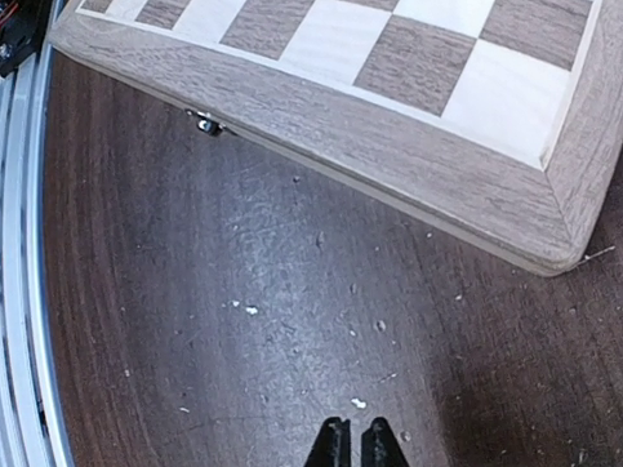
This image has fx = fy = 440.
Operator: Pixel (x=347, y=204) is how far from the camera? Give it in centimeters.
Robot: 15.1 centimeters.
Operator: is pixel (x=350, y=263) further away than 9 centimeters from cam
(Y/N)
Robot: Y.
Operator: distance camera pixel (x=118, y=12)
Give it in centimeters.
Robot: 18.9 centimeters.
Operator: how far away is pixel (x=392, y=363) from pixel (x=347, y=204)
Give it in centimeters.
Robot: 5.6 centimeters.
